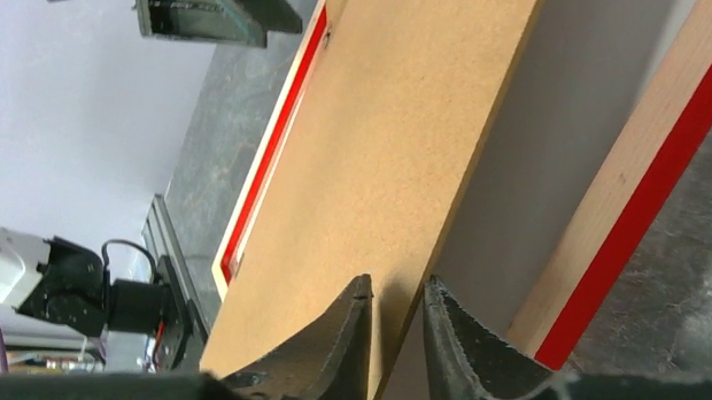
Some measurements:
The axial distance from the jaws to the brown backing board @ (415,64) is 9.3 cm.
